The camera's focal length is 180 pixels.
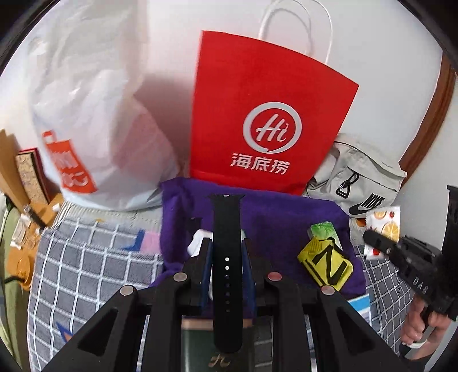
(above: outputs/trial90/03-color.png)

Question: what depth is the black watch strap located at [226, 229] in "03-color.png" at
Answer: Around 12.1 cm.

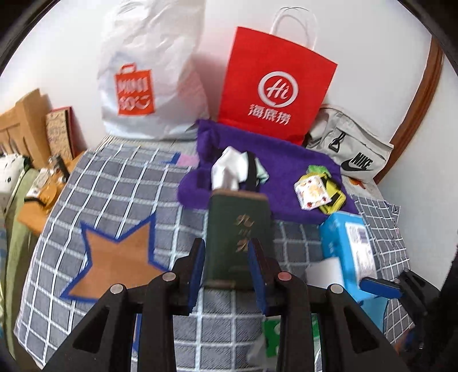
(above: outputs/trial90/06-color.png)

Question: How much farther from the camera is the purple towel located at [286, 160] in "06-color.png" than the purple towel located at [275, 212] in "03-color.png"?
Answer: 7.9 cm.

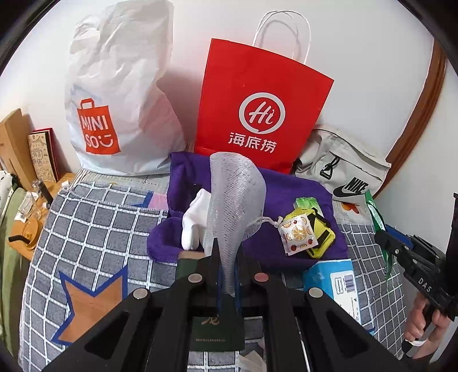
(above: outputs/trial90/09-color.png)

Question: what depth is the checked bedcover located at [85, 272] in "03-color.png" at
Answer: Around 18.8 cm.

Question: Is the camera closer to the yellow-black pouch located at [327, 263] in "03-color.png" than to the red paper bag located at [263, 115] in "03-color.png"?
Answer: No.

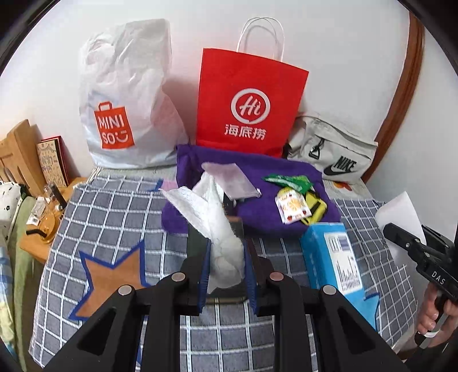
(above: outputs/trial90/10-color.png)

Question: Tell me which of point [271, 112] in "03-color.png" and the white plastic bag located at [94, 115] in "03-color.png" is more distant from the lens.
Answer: Point [271, 112] in "03-color.png".

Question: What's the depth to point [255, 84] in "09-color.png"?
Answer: Around 24.5 cm.

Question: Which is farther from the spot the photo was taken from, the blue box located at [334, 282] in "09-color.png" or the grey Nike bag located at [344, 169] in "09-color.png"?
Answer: The grey Nike bag.

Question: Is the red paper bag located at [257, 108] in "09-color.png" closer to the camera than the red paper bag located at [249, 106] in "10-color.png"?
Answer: Yes.

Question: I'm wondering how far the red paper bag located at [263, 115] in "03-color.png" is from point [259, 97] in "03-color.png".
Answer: Around 2.6 cm.

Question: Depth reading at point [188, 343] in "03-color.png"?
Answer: Around 12.9 cm.

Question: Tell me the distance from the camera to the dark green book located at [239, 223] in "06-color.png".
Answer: Around 20.2 cm.

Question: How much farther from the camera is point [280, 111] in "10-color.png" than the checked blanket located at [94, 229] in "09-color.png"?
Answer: 11.2 cm.

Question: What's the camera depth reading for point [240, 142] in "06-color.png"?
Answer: Around 39.1 cm.

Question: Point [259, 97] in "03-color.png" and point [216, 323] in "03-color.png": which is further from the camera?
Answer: Point [259, 97] in "03-color.png".

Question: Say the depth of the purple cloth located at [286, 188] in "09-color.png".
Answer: Around 39.0 cm.

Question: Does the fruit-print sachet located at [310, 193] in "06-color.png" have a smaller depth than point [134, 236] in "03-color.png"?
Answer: No.

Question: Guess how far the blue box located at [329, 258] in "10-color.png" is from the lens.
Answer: Around 23.8 cm.

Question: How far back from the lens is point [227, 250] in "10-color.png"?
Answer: Around 11.3 cm.

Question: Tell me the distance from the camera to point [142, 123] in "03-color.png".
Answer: Around 18.7 cm.

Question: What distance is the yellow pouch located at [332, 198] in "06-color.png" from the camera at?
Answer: Around 32.1 cm.

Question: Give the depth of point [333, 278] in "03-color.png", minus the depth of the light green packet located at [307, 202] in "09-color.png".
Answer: -11.9 cm.

